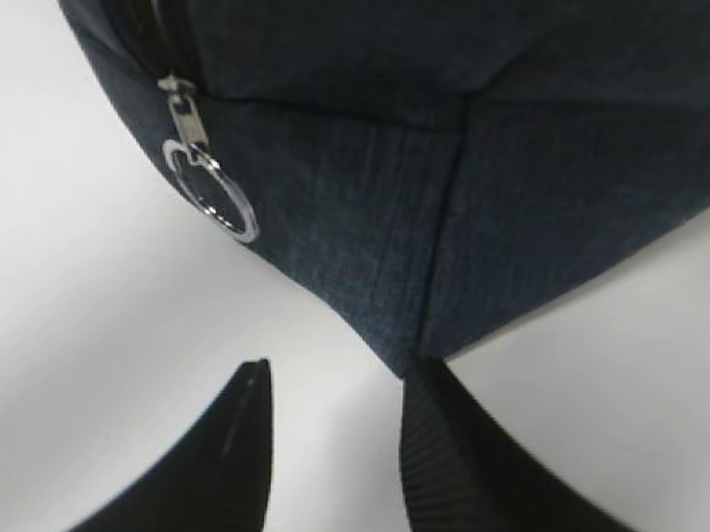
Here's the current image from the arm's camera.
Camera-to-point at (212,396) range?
Approximately 8.1 inches.
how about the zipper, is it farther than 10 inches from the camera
No.
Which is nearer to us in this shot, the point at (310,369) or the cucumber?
No cucumber visible.
